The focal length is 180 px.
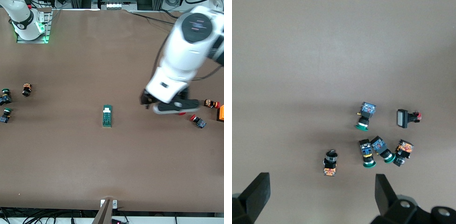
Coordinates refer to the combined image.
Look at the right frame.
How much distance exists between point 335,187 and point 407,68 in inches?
16.85

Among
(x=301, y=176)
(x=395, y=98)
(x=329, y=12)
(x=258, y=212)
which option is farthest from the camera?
(x=301, y=176)

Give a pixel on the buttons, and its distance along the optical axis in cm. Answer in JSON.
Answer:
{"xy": [366, 149], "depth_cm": 52.6}

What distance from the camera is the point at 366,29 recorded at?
49.3 centimetres

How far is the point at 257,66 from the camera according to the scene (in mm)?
500

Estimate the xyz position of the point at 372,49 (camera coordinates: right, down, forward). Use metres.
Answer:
(0.078, -0.174, 0.503)

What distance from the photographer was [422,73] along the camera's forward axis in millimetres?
522

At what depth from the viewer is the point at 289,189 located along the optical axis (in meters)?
0.578

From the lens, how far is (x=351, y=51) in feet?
1.648

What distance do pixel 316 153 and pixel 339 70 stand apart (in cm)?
26.2

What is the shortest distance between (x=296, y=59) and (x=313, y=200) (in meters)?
0.449

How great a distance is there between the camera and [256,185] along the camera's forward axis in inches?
4.87

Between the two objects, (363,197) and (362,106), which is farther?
(363,197)

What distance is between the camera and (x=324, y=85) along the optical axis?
0.517m

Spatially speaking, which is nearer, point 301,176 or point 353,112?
point 353,112

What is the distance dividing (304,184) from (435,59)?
0.547 m

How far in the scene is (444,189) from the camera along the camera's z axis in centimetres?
59.7

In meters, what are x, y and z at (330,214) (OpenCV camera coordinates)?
(-0.045, 0.347, 0.603)
